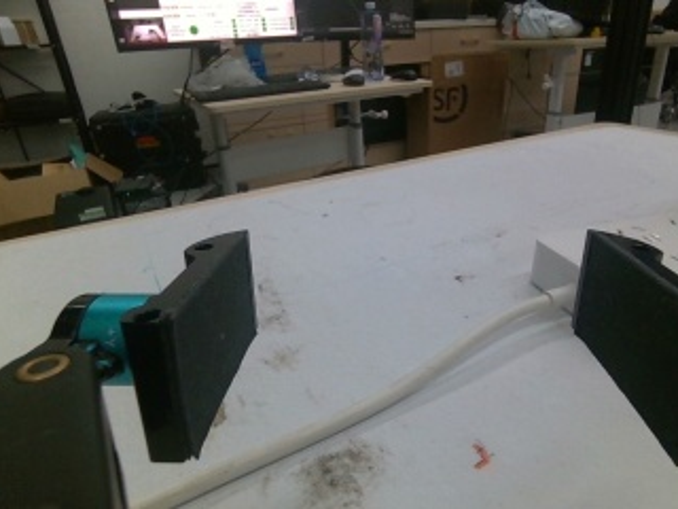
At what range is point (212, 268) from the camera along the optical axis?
0.089 meters

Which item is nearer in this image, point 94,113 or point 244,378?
point 244,378

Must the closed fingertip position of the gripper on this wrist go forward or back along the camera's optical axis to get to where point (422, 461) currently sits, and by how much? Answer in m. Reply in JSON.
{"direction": "forward", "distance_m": 0.057}

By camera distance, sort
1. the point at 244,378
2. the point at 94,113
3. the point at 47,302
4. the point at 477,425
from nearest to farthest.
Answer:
the point at 477,425 → the point at 244,378 → the point at 47,302 → the point at 94,113

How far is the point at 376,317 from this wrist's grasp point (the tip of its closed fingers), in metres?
0.148

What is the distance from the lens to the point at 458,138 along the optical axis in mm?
2769

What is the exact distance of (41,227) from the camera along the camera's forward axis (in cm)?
209.7

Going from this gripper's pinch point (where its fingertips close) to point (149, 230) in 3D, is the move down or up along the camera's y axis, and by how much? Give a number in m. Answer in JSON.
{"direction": "up", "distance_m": 0.027}

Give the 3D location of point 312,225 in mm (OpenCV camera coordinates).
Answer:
(-21, -24, 384)

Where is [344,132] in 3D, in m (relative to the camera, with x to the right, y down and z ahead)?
(0.027, -0.539, 2.032)

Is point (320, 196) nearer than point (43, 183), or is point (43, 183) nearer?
point (320, 196)

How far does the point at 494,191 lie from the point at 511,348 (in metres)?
0.242

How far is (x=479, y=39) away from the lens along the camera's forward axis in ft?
9.324

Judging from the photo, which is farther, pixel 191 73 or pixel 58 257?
pixel 191 73

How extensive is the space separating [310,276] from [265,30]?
1.593 m

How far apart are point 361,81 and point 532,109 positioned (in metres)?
1.729

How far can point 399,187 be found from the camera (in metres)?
0.455

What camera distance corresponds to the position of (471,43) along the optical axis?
2837 millimetres

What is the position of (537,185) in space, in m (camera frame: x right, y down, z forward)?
(0.195, -0.068, 0.437)

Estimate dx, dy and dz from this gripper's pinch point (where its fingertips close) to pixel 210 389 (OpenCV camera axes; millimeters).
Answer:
(-42, 18, -26)

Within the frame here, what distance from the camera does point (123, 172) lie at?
264.7 cm

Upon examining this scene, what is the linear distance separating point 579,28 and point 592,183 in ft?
7.118

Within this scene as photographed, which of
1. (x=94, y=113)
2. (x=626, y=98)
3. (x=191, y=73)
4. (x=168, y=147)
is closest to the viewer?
(x=626, y=98)

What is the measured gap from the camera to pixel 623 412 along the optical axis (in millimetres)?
179

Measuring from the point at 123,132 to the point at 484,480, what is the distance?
9.133ft

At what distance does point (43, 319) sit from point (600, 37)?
248.9 centimetres

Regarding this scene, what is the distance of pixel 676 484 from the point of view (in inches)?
5.87
